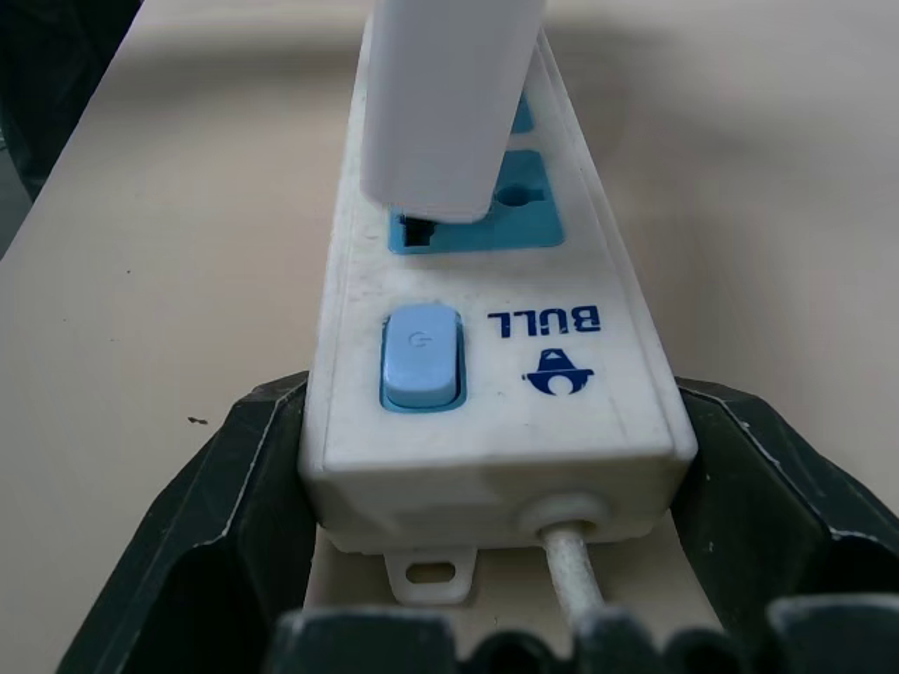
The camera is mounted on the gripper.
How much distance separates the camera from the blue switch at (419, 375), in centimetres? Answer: About 7.6cm
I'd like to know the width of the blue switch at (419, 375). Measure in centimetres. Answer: About 1.0cm
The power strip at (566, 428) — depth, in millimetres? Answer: About 74mm
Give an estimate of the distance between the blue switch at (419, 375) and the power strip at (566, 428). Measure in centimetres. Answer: About 2.1cm
